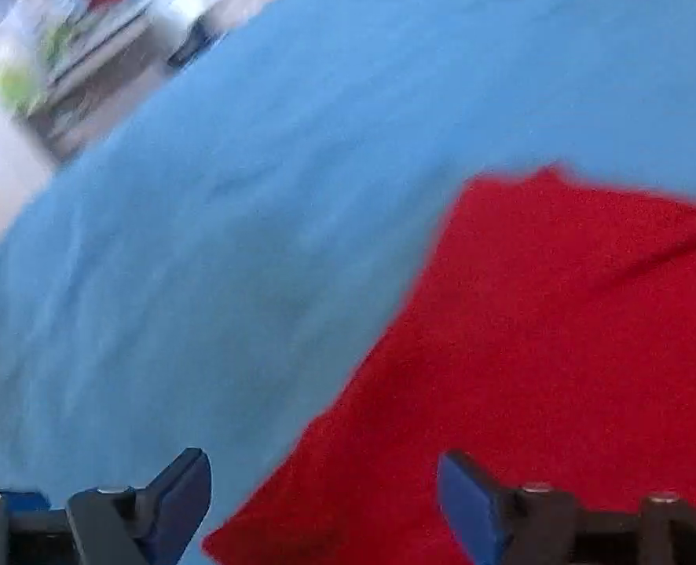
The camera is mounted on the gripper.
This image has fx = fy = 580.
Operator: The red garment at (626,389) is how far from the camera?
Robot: approximately 225 mm
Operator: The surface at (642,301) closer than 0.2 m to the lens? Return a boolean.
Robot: false
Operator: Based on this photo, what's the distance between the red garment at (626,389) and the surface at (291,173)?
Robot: approximately 261 mm
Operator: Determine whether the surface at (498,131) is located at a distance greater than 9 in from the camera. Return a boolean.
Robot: true
